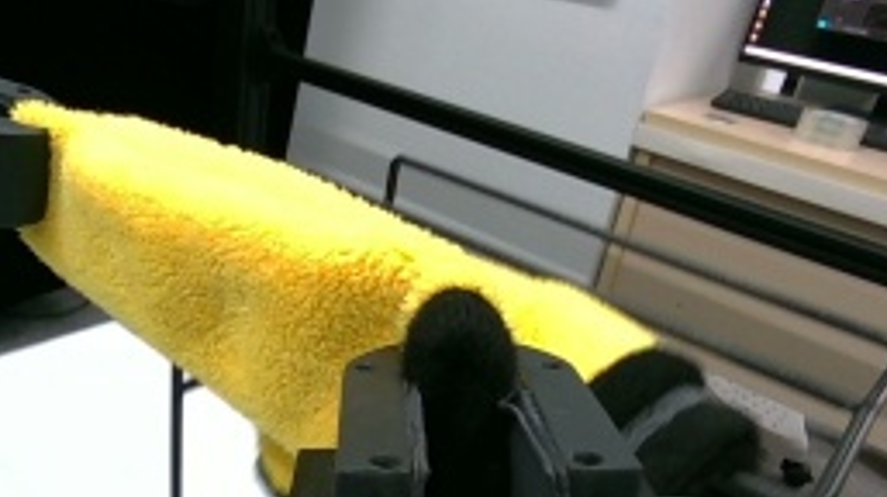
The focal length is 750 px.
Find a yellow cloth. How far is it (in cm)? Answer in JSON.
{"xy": [260, 274], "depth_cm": 14.1}
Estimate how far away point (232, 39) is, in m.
1.48
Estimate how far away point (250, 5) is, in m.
1.43
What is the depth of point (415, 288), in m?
0.12
